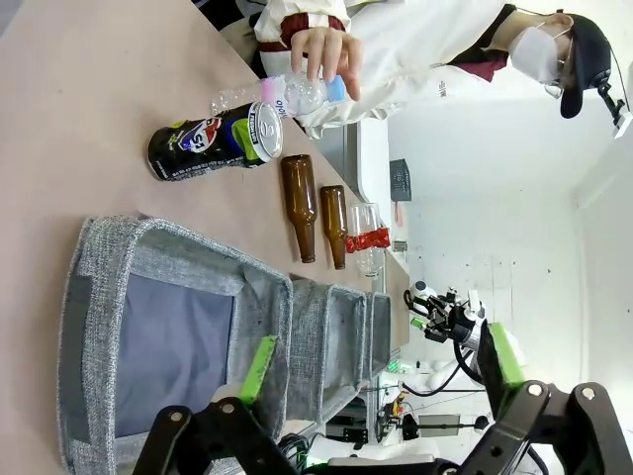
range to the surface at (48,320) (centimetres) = 22
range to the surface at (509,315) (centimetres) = 298
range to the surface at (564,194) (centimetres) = 307
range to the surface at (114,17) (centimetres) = 27
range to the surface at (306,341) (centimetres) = 51
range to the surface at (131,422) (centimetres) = 28
